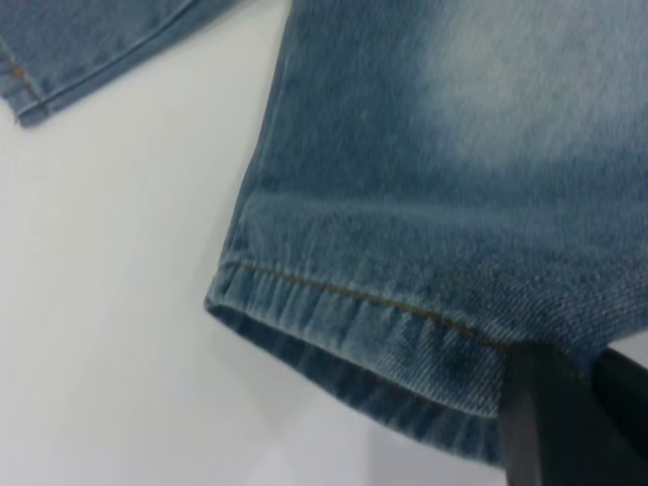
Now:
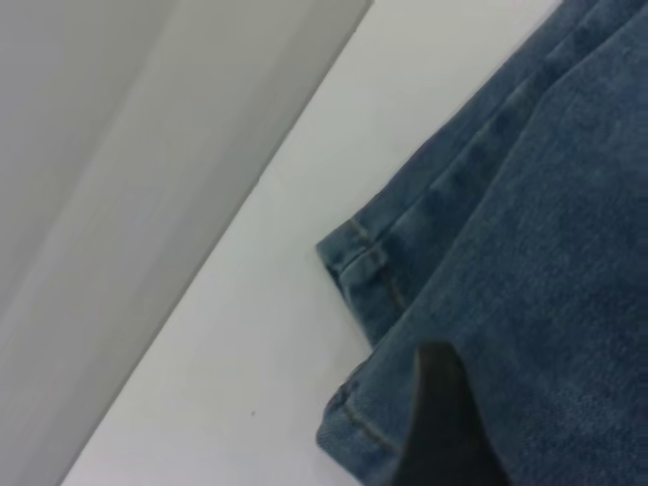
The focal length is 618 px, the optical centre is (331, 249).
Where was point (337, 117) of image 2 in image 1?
out of view
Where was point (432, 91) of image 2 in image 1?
out of view
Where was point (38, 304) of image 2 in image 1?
out of view
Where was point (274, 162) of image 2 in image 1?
out of view
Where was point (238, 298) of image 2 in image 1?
out of view
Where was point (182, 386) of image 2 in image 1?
out of view
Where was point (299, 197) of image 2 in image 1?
out of view
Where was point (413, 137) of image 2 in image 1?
out of view
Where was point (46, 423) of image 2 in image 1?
out of view
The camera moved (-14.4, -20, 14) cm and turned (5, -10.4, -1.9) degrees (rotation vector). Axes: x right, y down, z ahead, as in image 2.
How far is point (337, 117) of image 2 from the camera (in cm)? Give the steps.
Match in image 1: out of view, so can't triangulate
Estimated depth: about 26.7 cm
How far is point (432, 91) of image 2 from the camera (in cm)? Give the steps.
Match in image 1: out of view, so can't triangulate
Estimated depth: about 25.0 cm
